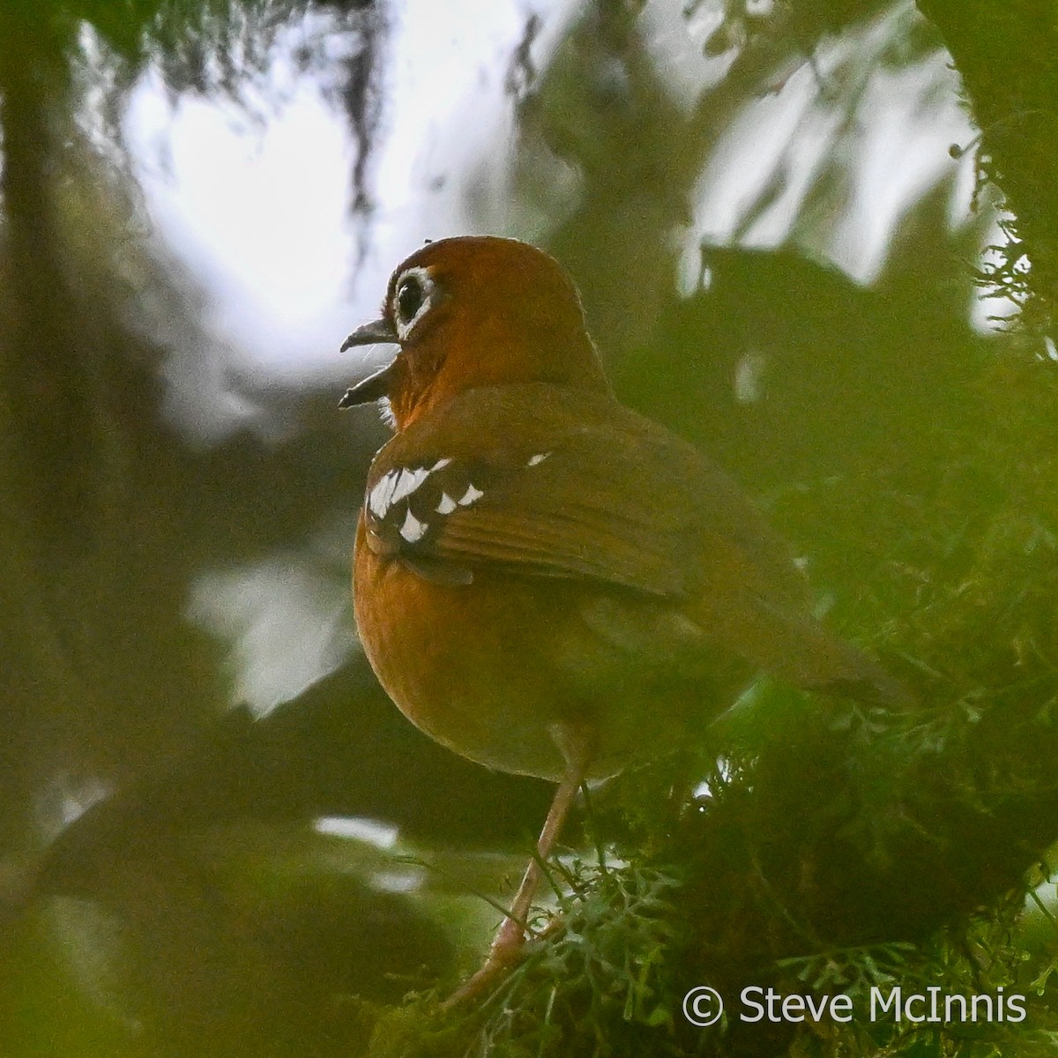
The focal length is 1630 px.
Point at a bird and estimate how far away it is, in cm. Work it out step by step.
Position in the image: (556, 548)
Edge pixels: (408, 257), (662, 749)
Apparent size = sqrt((662 - 408)**2 + (749 - 257)**2) = 554 px
Actual size ~ 10.3 cm
Distance = focal length * actual size / apparent size = 1630 * 10.3 / 554 = 30.3 cm
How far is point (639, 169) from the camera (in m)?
0.382
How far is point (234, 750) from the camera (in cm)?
38.9
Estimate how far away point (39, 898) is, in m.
0.390
